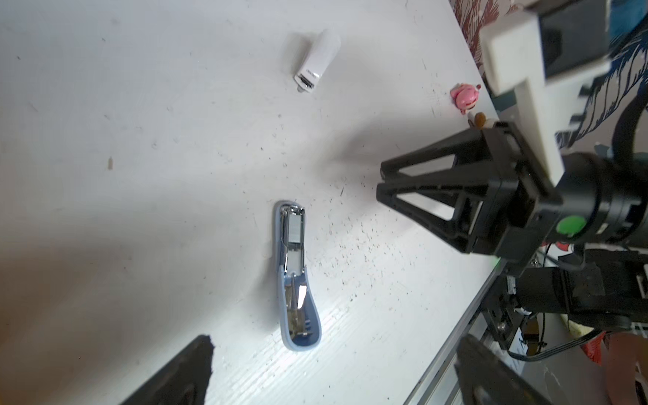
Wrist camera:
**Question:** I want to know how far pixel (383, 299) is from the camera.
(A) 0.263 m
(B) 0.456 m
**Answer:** (A)

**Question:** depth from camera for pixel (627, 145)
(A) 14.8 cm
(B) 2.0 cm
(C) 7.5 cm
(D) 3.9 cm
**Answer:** (A)

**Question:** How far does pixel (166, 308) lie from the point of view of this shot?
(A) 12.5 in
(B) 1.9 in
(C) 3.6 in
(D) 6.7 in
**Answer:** (D)

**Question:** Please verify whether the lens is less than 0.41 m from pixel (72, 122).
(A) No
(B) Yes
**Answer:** (B)

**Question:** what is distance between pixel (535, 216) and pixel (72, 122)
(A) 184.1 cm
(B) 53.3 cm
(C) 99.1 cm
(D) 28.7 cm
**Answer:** (D)

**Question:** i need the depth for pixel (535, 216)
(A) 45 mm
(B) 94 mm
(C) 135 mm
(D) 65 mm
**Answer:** (C)

